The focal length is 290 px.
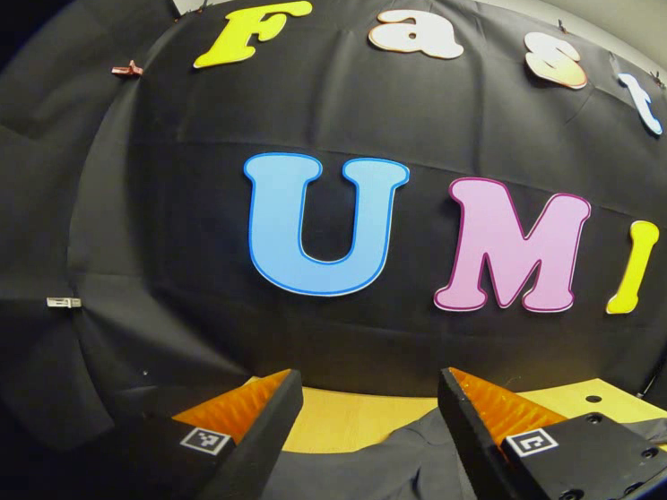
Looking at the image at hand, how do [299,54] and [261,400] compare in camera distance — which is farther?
[299,54]

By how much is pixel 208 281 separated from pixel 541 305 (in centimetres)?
75.2

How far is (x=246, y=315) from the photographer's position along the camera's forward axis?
2.053ft

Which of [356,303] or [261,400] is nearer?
[261,400]

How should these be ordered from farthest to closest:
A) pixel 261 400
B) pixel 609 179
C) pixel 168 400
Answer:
pixel 168 400
pixel 609 179
pixel 261 400

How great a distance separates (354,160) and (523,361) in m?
0.67

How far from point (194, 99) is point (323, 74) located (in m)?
0.34

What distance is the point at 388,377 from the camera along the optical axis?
627mm

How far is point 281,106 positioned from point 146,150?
1.265 feet

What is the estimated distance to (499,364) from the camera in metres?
0.56

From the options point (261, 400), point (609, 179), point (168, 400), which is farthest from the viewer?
point (168, 400)

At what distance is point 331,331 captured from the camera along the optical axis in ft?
1.98

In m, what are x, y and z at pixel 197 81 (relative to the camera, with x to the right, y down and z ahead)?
(-0.382, -0.496, 0.577)

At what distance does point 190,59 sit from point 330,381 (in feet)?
3.58

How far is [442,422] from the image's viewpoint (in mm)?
495

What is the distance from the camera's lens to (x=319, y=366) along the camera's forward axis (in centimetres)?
65.0

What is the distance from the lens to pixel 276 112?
550 millimetres

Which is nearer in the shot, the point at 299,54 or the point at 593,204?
the point at 593,204

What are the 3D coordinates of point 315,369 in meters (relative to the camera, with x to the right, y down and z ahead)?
(-0.053, 0.336, 0.657)

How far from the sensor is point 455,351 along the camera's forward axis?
571mm

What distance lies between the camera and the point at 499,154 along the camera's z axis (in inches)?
19.40

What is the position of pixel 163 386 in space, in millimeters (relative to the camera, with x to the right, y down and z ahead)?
(-482, 419, 602)

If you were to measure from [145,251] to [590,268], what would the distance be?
1.08m
